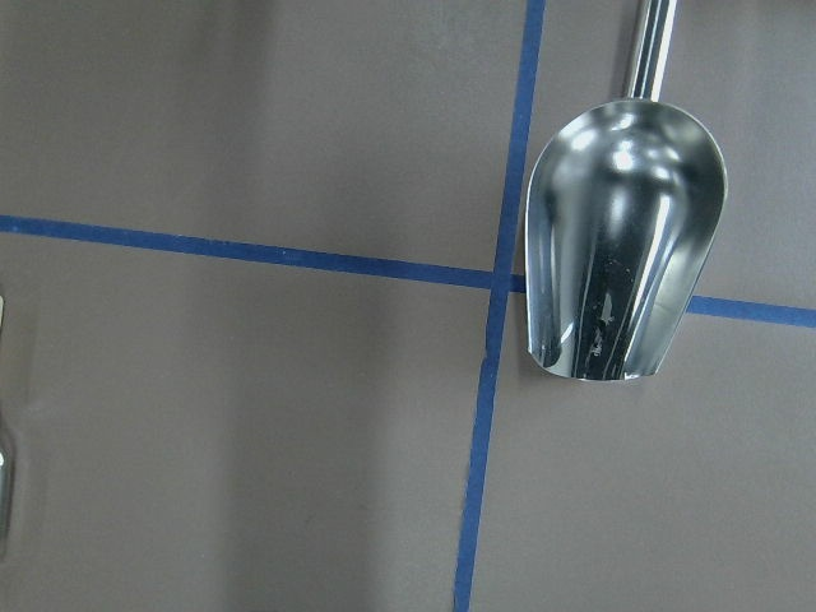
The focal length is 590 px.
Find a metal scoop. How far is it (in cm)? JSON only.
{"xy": [624, 244], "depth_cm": 30.1}
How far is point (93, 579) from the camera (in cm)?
34.4
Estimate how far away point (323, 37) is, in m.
0.339
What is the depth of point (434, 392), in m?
0.336
